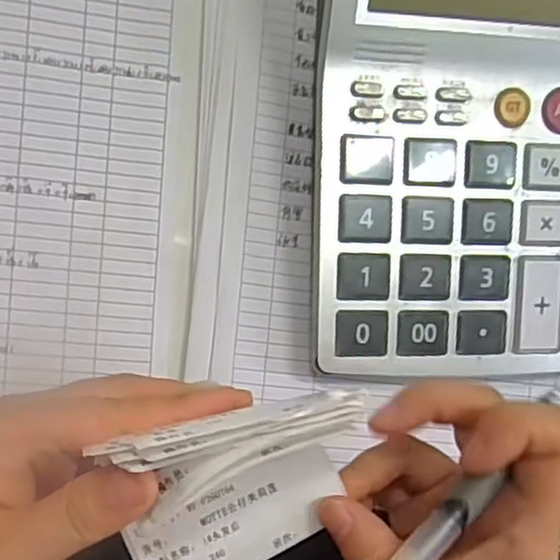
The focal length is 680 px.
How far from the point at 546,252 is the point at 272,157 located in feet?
0.45

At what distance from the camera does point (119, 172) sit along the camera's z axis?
31.1 centimetres

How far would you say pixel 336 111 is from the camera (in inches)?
11.99

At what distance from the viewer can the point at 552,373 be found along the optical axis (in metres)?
0.34

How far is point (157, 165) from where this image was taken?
1.040 ft

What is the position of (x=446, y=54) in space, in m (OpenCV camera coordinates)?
(0.070, -0.095, 0.315)

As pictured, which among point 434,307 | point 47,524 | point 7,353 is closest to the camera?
point 47,524

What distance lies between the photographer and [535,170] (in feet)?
1.08

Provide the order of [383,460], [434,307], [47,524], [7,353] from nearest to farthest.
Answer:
1. [47,524]
2. [383,460]
3. [7,353]
4. [434,307]

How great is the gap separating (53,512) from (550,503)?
0.15 metres

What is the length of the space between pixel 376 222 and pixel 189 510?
15.6cm

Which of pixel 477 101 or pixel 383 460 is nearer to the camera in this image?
pixel 383 460

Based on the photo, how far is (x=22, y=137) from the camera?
303mm

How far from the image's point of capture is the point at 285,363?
1.039 ft

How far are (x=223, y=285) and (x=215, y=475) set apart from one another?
0.462ft

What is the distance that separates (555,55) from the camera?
1.076 ft

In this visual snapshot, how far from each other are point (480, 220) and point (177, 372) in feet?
0.51

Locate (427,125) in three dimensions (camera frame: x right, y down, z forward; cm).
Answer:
(6.4, -6.6, 31.6)

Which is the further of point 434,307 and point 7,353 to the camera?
point 434,307

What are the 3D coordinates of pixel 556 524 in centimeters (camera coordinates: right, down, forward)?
(8.5, 7.6, 20.9)

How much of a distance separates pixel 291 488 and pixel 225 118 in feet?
0.59

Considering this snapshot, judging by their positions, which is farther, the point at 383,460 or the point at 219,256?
the point at 219,256

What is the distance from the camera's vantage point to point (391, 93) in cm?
31.1
